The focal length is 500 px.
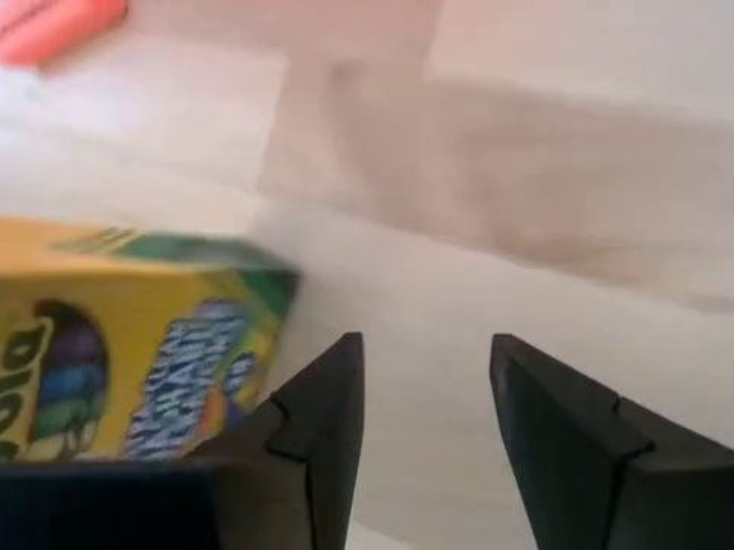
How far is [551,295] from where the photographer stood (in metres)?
0.137

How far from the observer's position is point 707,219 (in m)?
0.124

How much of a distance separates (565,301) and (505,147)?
0.047 meters

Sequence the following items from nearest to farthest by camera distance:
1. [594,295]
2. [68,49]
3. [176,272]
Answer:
[176,272] < [594,295] < [68,49]

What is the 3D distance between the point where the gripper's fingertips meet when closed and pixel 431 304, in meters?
0.042

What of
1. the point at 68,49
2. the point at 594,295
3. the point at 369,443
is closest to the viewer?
the point at 594,295

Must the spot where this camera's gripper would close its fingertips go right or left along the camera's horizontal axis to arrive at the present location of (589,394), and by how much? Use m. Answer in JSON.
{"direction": "right", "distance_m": 0.019}

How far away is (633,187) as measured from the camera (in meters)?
0.130

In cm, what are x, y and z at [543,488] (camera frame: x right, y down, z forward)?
(2.9, 3.4, 7.9)

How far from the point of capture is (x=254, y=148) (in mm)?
171

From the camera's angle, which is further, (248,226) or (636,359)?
(248,226)

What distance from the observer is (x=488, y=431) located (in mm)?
143

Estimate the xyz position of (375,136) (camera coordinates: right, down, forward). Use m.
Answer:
(0.003, -0.043, 0.156)

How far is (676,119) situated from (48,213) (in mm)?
224

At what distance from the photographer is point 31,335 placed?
0.277 ft

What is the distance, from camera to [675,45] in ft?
0.414

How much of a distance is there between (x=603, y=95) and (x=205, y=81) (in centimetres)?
13.2

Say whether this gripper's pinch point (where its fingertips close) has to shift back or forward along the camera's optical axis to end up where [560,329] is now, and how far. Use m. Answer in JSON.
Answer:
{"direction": "forward", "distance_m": 0.027}

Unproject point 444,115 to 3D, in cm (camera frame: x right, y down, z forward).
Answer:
(2.3, -4.8, 14.8)

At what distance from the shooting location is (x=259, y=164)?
17.0 cm

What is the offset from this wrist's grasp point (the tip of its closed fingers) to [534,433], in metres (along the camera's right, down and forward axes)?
(0.013, 0.008, -0.027)

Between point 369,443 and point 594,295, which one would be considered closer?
point 594,295

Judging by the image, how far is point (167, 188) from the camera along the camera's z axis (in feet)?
0.603

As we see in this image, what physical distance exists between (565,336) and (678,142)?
59mm

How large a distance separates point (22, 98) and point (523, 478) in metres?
0.237

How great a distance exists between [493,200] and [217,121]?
3.95 inches

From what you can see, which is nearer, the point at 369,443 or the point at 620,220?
the point at 620,220
